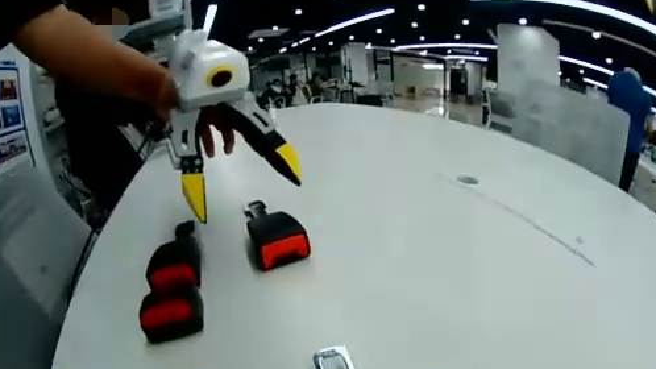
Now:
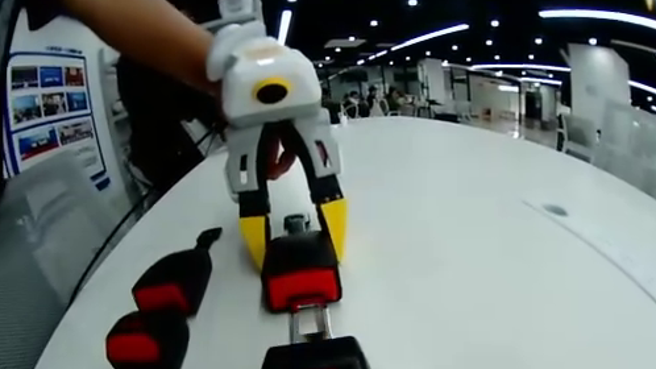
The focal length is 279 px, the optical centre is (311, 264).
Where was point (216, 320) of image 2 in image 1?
[218, 288]
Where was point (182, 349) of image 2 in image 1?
[201, 310]
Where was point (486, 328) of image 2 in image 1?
[413, 264]
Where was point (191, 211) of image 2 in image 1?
[155, 210]
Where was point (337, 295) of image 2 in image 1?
[308, 252]
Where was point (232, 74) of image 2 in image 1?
moved
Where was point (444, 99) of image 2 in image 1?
[367, 80]
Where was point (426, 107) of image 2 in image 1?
[348, 90]
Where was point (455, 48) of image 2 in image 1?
[379, 31]
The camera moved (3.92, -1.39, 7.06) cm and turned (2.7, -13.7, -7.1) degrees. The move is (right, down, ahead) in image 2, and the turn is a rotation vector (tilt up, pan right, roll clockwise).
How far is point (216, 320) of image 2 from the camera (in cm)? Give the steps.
In image 1: (218, 288)
Lens distortion: small
With the camera's turn undone = (218, 288) rotated by (-2.7, 13.7, 7.1) degrees = (285, 293)
Shift in x = 285 − 216 = 69 px
Pixels from centre = 285 − 311 = -26 px
Depth = (focal length × move right − pixels from centre × move ahead) / shift = (279 × 3.92 − (-26) × 7.06) / 69 = (1093.68 − (-183.56)) / 69 = 1277.24 / 69 = 18.5 cm
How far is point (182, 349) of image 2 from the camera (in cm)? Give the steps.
In image 1: (201, 310)
Lens distortion: too large to triangulate
Depth ≈ 15.6 cm
